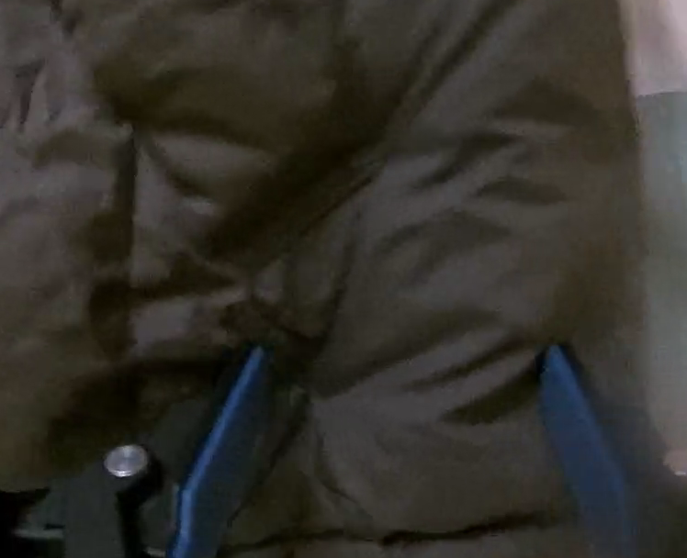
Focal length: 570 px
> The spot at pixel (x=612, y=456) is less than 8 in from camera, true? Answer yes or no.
Yes.
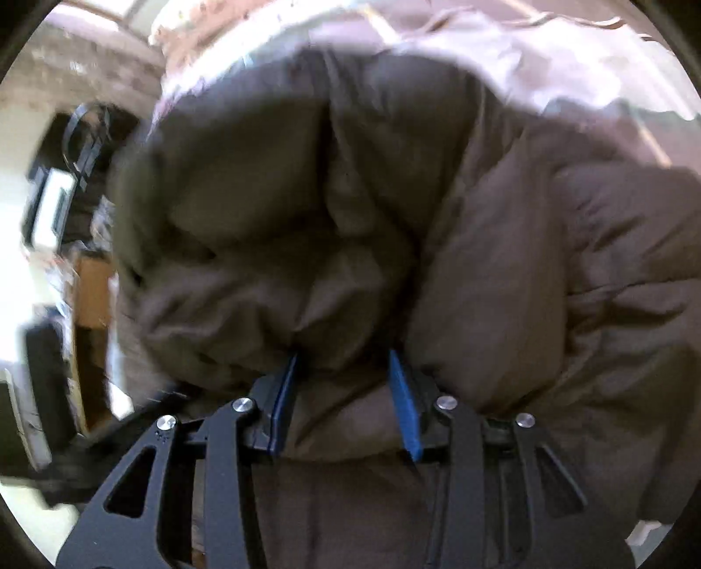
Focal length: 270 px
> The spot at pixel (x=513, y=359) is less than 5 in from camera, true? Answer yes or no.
Yes.
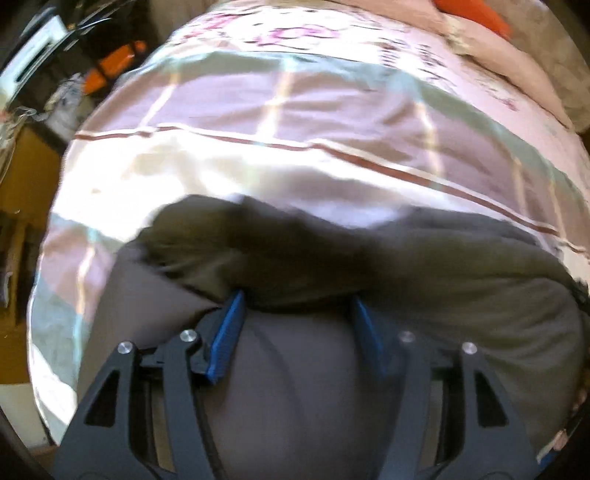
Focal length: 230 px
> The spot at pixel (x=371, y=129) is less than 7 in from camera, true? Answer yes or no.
No.
